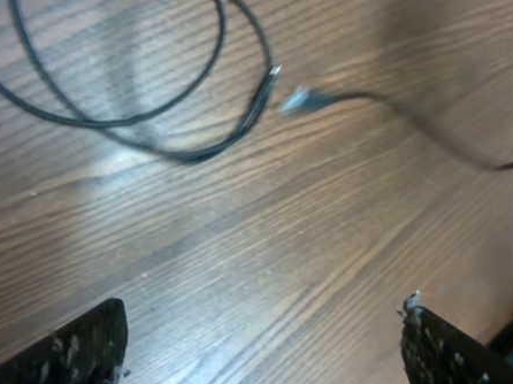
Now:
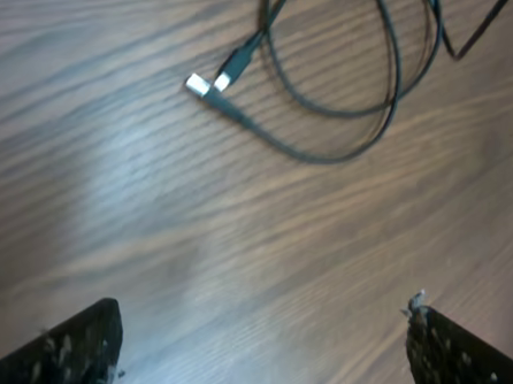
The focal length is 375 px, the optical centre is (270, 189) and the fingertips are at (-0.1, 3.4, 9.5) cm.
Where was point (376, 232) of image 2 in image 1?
[355, 152]
